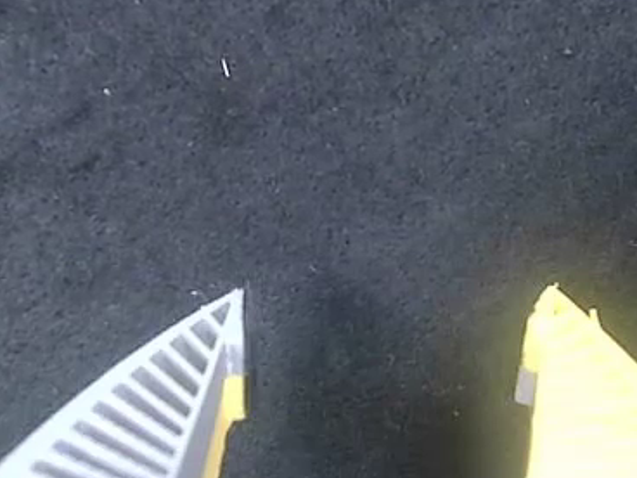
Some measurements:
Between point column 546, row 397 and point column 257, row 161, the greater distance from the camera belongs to point column 257, row 161.
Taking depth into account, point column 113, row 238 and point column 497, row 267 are 73 millimeters apart.
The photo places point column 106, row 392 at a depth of 102 millimeters.
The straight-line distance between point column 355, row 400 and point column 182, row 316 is 37 millimeters.
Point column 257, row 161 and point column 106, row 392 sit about 57 millimeters from each other.
